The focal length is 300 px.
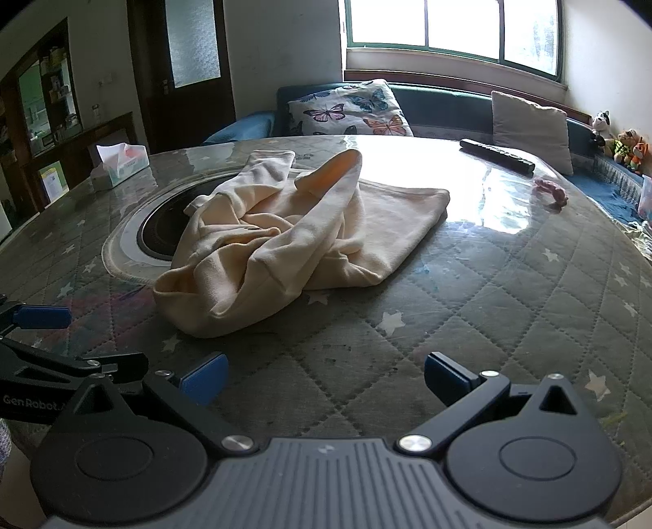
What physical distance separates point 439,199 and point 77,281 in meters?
0.427

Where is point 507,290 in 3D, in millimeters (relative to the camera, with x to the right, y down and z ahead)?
(152, 7, 223)

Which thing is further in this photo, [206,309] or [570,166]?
[570,166]

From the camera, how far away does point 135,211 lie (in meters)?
0.393

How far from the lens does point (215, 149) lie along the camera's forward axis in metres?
0.607

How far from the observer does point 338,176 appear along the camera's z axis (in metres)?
0.316

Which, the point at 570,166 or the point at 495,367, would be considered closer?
the point at 495,367

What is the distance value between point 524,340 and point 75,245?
54.3 centimetres

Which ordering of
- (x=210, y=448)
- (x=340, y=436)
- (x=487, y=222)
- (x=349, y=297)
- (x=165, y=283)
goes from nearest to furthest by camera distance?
(x=210, y=448) → (x=340, y=436) → (x=165, y=283) → (x=349, y=297) → (x=487, y=222)

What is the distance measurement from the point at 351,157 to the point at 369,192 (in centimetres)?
6.3

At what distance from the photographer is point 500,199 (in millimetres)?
359

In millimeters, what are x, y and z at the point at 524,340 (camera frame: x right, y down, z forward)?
(144, 43, 183)

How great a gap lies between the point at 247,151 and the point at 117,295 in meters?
0.424

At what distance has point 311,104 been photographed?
148.6cm

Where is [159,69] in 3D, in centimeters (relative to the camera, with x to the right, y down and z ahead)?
(-140.6, -180.0, 181.1)

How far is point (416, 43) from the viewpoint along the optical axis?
192.9cm

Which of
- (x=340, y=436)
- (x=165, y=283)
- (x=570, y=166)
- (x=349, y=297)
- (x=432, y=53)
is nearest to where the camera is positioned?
(x=340, y=436)

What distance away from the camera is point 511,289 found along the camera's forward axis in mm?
224

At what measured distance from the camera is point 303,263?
19.7cm

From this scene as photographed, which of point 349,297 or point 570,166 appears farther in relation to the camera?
point 570,166

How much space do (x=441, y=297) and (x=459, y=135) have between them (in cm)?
186.9

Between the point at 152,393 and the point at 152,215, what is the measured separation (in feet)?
1.277

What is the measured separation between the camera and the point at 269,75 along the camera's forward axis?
5.543 feet
